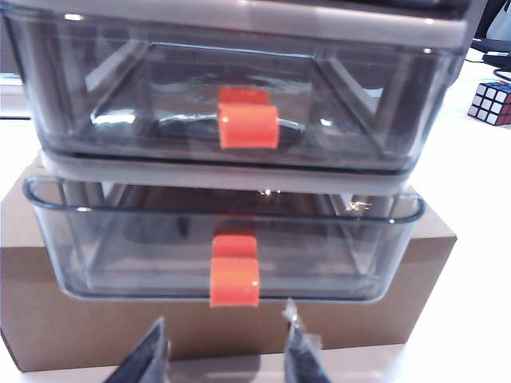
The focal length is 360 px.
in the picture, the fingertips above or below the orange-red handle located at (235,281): below
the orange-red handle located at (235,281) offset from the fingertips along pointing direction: 2.9 centimeters
